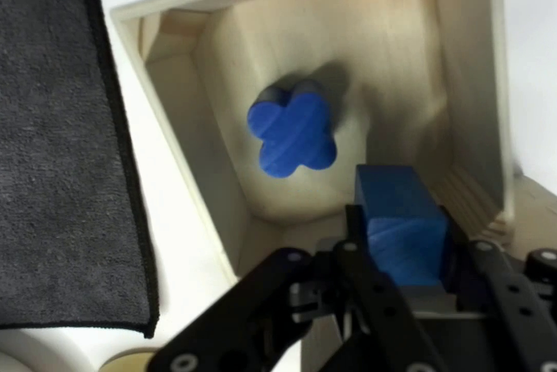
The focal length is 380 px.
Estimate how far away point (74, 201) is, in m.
0.219
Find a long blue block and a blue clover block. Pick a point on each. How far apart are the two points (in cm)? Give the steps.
Long blue block: at (403, 252), depth ≈ 14.6 cm
Blue clover block: at (292, 132), depth ≈ 16.4 cm
Difference in the image plane ≈ 6.6 cm
Depth difference = 16.4 - 14.6 = 1.8 cm
Total distance = √(difference in the image plane² + depth difference²) = √(6.6² + 1.8²) = 6.8 cm
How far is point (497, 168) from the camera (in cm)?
15.9
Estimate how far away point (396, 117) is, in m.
0.207
